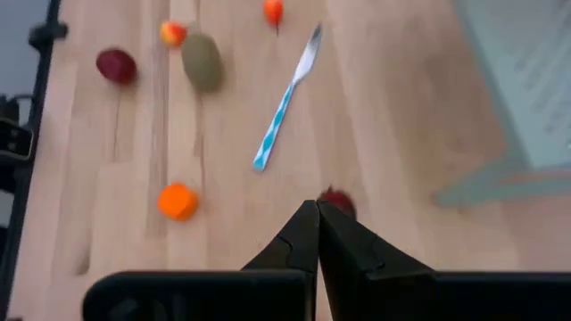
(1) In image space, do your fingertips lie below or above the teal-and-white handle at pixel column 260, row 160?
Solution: Below.
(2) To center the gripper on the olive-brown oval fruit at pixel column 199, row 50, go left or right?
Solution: Left.
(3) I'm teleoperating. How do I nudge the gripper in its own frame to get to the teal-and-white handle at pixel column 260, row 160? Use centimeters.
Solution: Left 4.2 centimetres; down 6.4 centimetres; forward 22.4 centimetres.
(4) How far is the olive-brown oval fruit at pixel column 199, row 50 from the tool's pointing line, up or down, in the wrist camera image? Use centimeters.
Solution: Up 6.0 centimetres.
